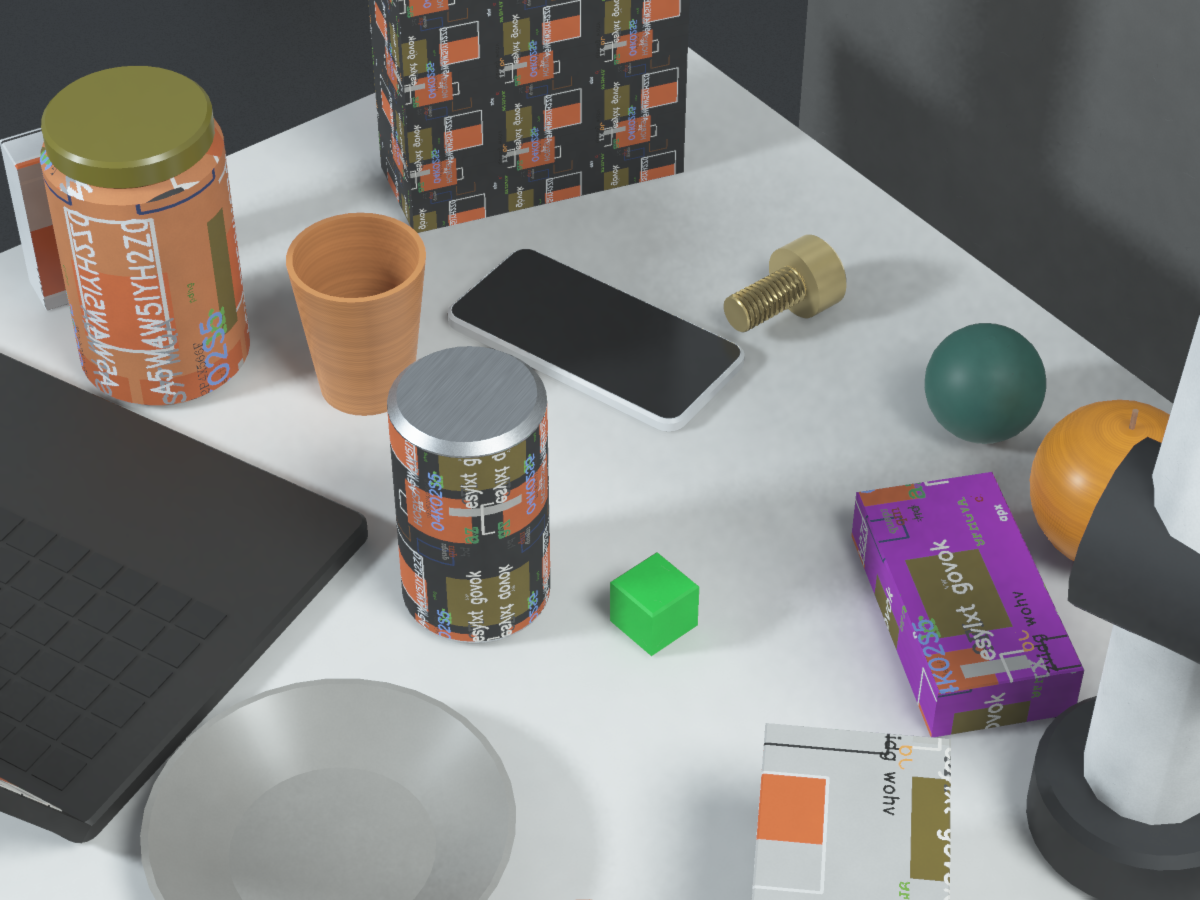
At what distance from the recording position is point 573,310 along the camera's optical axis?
120.0cm

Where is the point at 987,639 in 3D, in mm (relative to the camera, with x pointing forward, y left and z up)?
(1016, -164, -80)

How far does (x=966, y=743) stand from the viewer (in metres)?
1.01

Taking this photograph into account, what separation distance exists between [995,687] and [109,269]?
0.44 metres

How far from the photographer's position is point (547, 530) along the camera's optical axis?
1.04 metres

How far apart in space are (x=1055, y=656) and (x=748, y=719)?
132 millimetres

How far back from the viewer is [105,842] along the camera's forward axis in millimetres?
977

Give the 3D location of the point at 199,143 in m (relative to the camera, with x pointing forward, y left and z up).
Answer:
(1.075, 0.179, 0.137)

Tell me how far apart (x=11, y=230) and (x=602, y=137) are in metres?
1.43

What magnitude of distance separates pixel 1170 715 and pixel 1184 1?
52.2 cm

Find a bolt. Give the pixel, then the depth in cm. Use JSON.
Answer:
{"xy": [791, 285], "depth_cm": 118.9}

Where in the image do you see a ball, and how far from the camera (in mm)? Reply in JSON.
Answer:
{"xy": [985, 383], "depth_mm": 1104}

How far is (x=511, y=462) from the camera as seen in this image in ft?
3.21

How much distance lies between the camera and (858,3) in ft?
4.96

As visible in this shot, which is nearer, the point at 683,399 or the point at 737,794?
the point at 737,794

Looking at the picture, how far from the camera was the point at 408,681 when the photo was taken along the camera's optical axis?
3.405 feet

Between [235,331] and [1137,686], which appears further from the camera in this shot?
[235,331]

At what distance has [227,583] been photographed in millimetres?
1062
